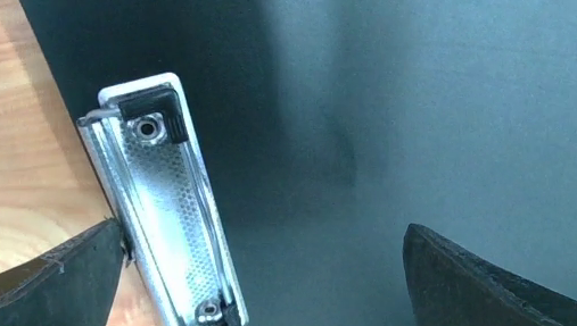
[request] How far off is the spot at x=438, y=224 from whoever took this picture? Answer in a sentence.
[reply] The spot at x=438, y=224 sits 20.6 centimetres from the camera.
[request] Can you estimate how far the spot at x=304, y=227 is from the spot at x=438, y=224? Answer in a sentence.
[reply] The real-world distance between the spot at x=438, y=224 and the spot at x=304, y=227 is approximately 5.9 centimetres.
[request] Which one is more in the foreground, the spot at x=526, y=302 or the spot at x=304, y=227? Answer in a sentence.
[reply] Comparing the spot at x=526, y=302 with the spot at x=304, y=227, the nearer to the camera is the spot at x=526, y=302.
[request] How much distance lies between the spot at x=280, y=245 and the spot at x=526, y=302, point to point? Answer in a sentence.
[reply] The straight-line distance between the spot at x=280, y=245 and the spot at x=526, y=302 is 10.8 centimetres.
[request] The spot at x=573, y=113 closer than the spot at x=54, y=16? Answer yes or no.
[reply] No.
